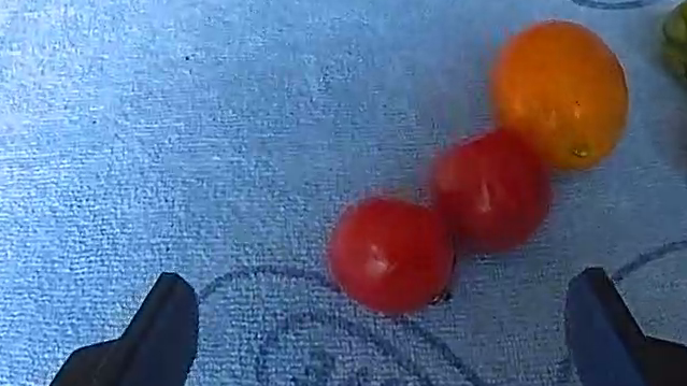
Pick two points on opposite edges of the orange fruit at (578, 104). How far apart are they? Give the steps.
True size ~ 3.9 cm
Opposite edges: (501, 45), (621, 137)
Apparent size = sqrt((621 - 501)**2 + (137 - 45)**2) = 151 px
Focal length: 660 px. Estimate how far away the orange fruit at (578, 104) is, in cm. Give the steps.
Distance = focal length * true size / apparent size = 660 * 3.9 / 151 = 17.0 cm
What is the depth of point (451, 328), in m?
0.146
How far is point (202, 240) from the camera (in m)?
0.162
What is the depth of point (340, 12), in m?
0.220
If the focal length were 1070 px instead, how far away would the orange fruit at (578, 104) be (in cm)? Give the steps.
Distance = focal length * true size / apparent size = 1070 * 3.9 / 151 = 27.6 cm
